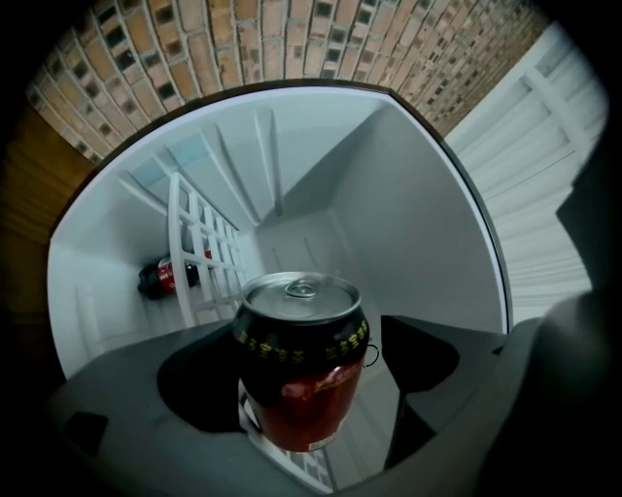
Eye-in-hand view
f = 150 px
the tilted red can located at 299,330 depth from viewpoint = 0.080 metres
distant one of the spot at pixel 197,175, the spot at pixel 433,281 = the spot at pixel 433,281
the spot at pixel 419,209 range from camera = 0.117 metres
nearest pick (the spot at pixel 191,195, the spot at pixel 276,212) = the spot at pixel 191,195
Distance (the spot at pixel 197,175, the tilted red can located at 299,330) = 0.149 metres
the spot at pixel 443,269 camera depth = 0.110 metres
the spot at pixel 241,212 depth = 0.189 metres
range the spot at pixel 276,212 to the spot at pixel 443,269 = 0.229 metres
